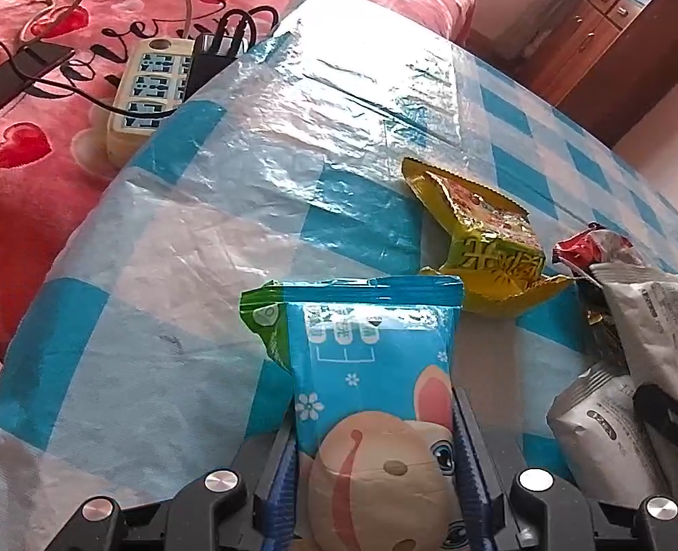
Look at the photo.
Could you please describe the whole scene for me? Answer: A gripper holds a blue packet with a cartoon animal face above a table covered in a shiny blue-and-white checked cloth. Other snack-like packets in yellow, red and white lie on the table. Behind it are a red fabric with heart patterns, a power strip with cables, and a brown wooden cabinet.
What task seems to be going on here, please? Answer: The gripper seems to be picking up a packaged item from the table.
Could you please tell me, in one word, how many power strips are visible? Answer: One
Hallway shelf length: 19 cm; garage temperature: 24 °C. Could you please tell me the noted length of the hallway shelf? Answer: 19 cm
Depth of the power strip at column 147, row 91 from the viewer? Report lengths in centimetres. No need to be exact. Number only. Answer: 30
